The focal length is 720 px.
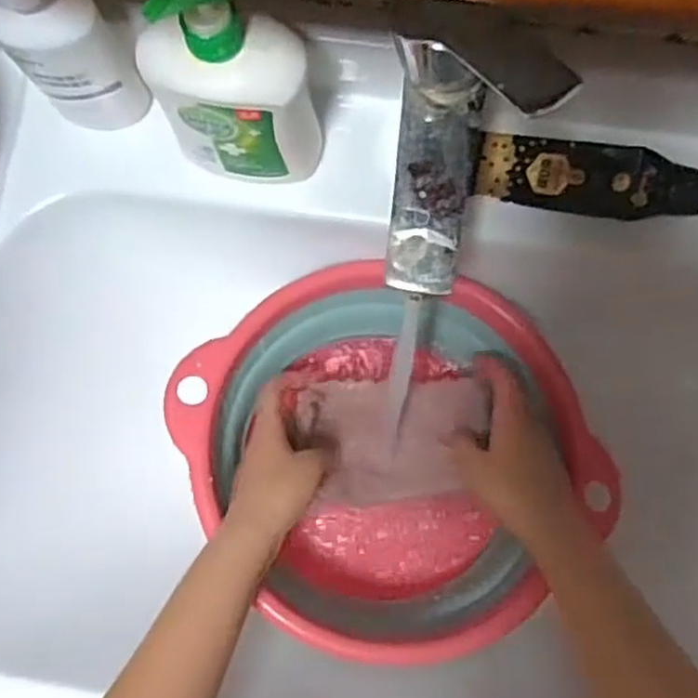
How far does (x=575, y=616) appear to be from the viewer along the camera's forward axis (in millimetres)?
404

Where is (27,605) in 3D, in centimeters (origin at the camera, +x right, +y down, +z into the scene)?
(-23.4, 18.6, 51.9)

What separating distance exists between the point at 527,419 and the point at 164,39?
0.319m

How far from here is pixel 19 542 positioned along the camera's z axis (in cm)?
51.8

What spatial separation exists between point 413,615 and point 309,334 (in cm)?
21.7

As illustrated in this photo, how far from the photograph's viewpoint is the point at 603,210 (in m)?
0.491

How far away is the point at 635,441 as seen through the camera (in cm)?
53.4

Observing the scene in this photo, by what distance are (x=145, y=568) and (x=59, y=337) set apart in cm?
20.0

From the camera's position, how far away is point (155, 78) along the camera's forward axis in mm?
399

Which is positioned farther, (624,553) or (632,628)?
(624,553)

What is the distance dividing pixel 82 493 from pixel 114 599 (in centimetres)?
8.9

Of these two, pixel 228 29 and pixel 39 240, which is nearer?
pixel 228 29

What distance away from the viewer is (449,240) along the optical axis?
382 millimetres

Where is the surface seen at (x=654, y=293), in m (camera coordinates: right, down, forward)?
(0.218, -0.040, 0.521)

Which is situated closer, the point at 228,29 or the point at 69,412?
the point at 228,29

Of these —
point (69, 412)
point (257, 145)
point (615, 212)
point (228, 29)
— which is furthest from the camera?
point (69, 412)

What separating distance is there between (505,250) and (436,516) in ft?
0.690

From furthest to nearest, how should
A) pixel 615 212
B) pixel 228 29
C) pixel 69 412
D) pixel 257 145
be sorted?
pixel 69 412
pixel 615 212
pixel 257 145
pixel 228 29

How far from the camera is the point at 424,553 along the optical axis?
55.6 cm

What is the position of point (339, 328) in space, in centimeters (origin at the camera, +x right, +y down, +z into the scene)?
(-0.8, -1.6, 57.2)

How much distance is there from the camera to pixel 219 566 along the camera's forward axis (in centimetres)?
39.2

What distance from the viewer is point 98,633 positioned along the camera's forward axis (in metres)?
0.555

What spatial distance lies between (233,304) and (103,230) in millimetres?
123
